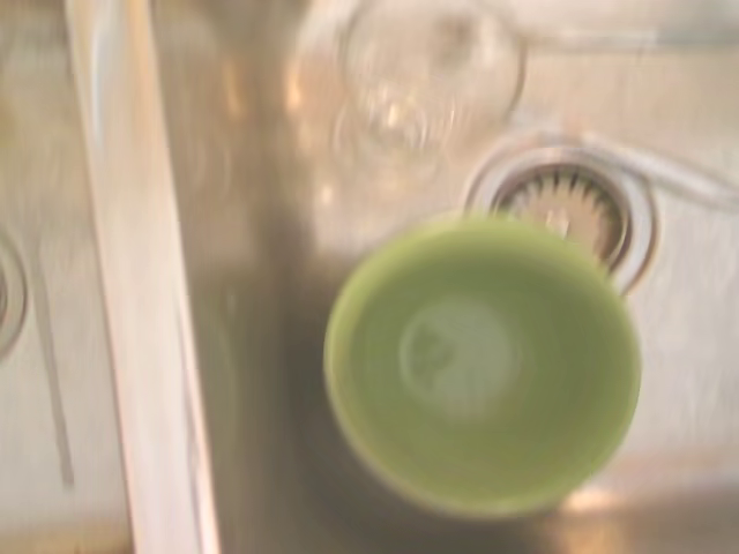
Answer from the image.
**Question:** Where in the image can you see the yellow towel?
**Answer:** not in view

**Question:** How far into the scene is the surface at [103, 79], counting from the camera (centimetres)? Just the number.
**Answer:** 22.8

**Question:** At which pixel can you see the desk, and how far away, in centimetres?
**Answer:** not visible

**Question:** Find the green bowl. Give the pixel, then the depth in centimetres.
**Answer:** [483, 364], 38.5cm

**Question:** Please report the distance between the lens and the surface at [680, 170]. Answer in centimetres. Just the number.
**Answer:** 40.4

